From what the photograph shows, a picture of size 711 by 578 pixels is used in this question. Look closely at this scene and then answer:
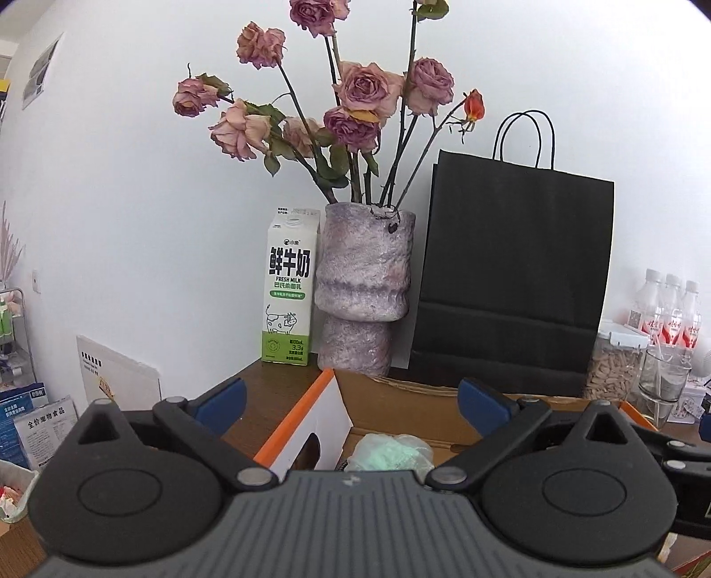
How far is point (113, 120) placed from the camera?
24.47 inches

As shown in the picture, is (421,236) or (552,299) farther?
(421,236)

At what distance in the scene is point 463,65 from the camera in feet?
1.420

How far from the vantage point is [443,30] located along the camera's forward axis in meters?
0.426

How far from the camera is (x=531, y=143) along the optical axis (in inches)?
16.81

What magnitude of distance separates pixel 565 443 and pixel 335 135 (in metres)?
0.339

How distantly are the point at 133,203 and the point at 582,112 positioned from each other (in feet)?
3.079

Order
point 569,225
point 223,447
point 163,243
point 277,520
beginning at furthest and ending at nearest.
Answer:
point 163,243
point 569,225
point 223,447
point 277,520

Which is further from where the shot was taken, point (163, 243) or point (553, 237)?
point (163, 243)

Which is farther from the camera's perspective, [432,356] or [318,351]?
[318,351]

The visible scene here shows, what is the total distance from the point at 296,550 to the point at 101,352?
1000 millimetres

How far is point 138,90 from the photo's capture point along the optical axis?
0.589 meters

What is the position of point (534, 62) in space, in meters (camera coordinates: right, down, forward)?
(0.312, -0.403, 0.399)

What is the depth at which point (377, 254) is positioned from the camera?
1.307ft

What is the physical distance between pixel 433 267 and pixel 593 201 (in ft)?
0.762

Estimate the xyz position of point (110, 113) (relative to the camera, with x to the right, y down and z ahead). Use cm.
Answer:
(-66.6, -50.6, 62.2)

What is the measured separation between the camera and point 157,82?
0.573m

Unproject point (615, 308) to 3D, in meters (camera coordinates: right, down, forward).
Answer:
(0.442, 0.018, 0.430)

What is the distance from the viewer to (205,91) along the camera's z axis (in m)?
0.350

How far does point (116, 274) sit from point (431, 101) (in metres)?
0.789

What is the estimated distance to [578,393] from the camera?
1.179 ft

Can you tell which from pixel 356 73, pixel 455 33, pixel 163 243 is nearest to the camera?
pixel 356 73

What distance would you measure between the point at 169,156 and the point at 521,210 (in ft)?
2.211
